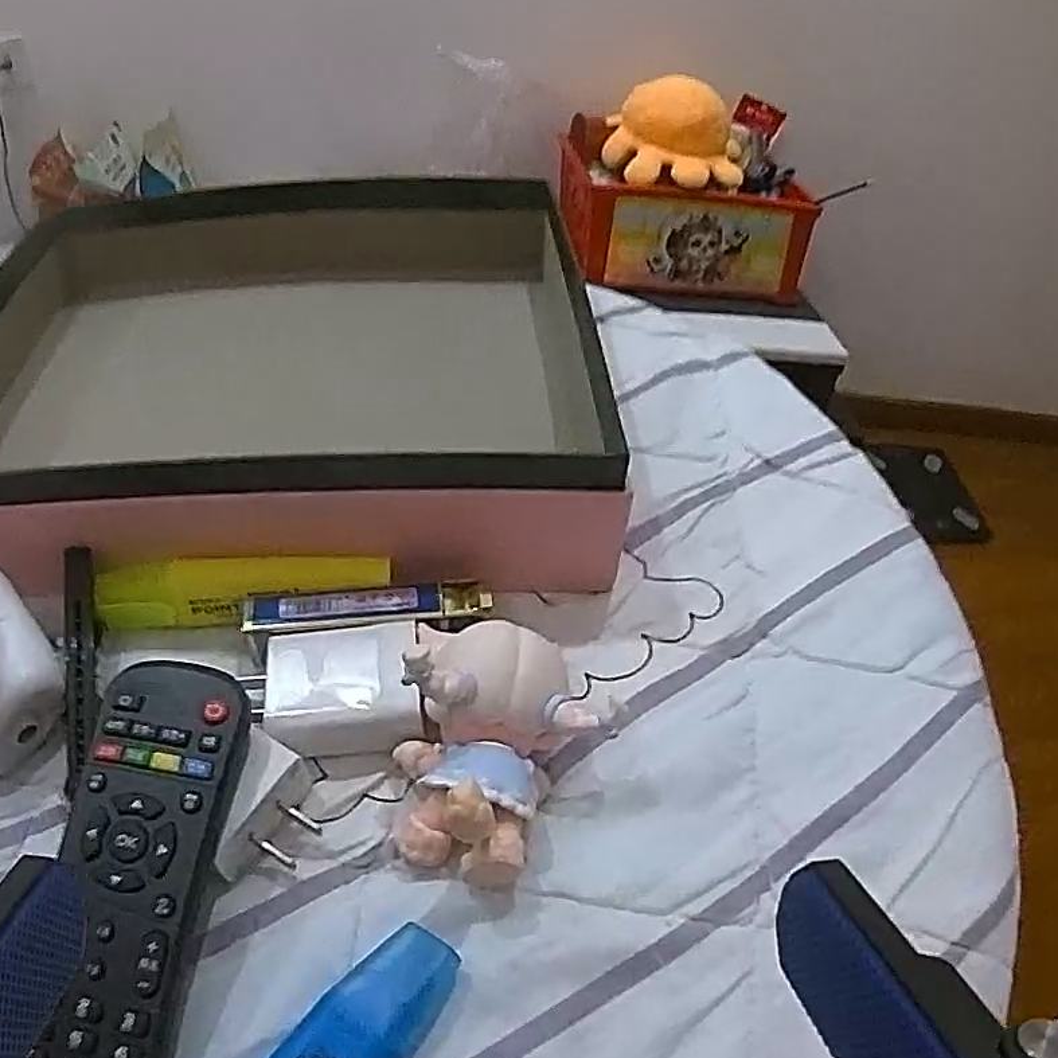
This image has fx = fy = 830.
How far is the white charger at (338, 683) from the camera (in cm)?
25.5
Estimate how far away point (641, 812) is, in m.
0.23
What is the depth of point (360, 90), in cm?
97.9
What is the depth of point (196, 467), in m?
0.25
